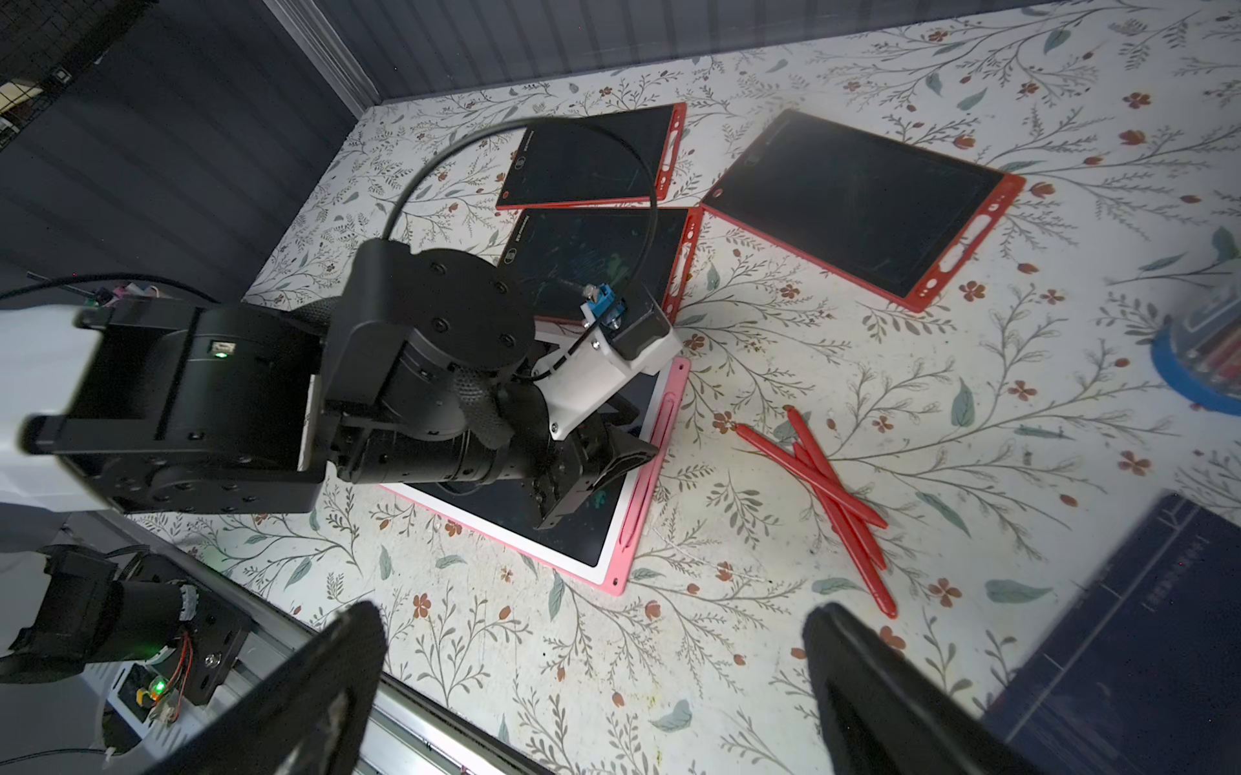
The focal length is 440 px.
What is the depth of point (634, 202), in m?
0.480
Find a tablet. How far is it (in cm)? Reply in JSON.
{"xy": [881, 208], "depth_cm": 37.8}
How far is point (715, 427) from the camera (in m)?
0.348
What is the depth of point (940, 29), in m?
0.446
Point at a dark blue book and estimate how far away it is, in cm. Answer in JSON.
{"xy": [1062, 717], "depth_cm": 22.0}
